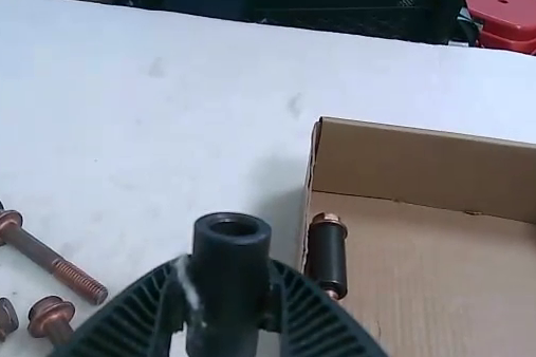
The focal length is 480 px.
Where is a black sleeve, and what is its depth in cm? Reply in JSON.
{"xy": [228, 241], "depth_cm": 11.3}
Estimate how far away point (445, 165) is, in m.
0.29
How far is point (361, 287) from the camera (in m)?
0.28
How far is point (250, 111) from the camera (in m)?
0.40
